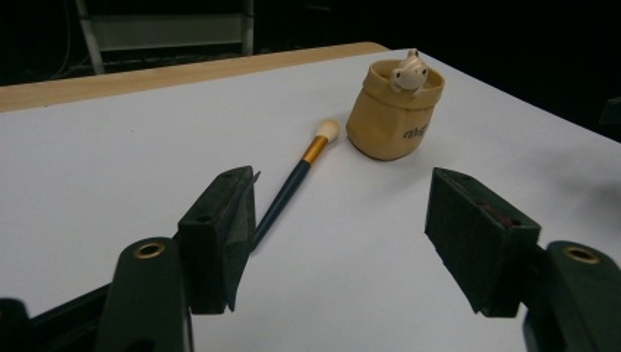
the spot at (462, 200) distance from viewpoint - 8.3 centimeters.
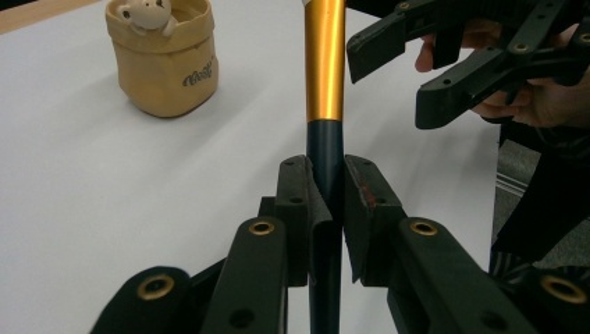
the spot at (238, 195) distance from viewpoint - 22.1 centimeters.
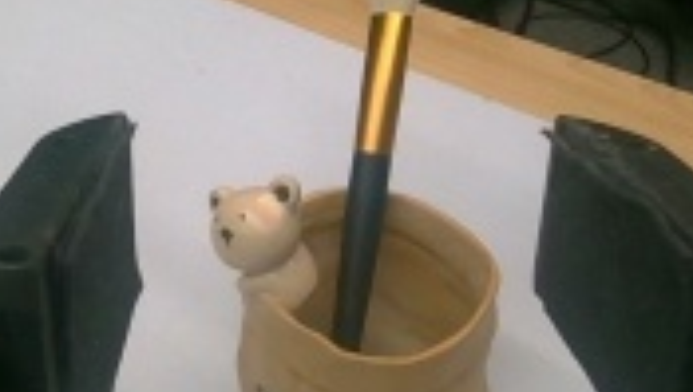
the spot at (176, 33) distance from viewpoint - 52.9 centimeters.
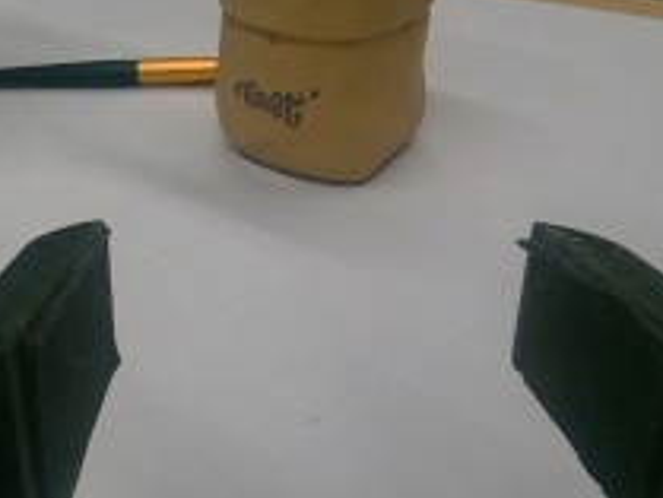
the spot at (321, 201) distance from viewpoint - 26.1 centimeters.
